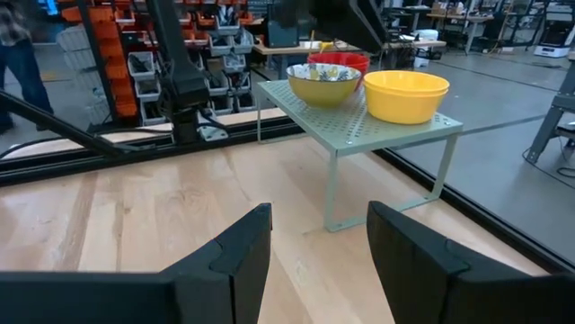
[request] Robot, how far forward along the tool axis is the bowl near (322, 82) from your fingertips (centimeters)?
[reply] 32.5
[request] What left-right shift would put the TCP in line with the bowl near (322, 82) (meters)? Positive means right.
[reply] 0.036
